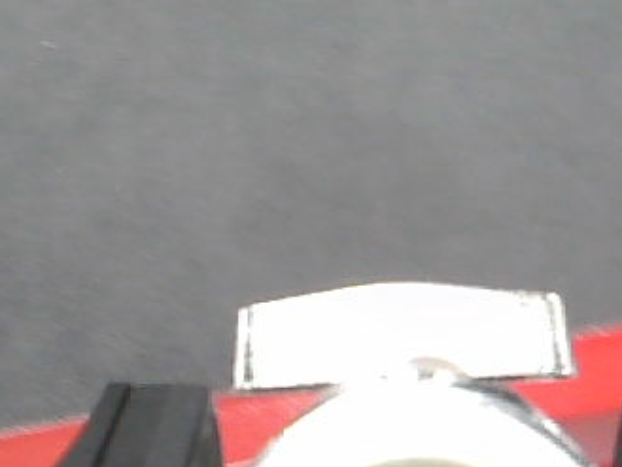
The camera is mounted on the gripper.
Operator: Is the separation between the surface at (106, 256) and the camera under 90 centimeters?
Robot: yes
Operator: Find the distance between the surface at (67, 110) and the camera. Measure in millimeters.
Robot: around 497 millimeters
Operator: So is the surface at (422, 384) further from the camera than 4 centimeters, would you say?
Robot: yes
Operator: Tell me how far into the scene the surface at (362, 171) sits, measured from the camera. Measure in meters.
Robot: around 0.438 meters
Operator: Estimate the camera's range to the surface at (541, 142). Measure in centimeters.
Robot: around 43.1 centimeters
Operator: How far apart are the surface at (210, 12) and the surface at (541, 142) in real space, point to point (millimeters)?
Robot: around 197 millimeters
